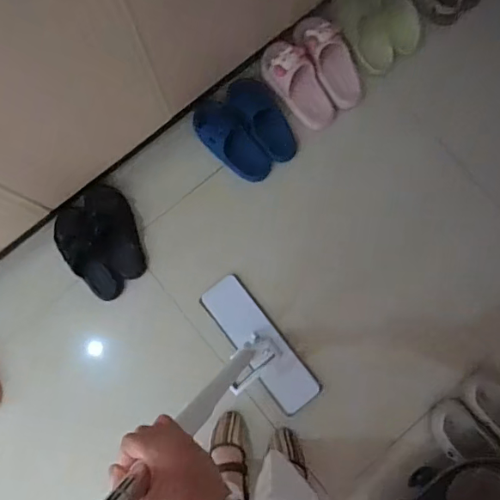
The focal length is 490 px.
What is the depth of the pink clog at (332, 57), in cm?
124.9
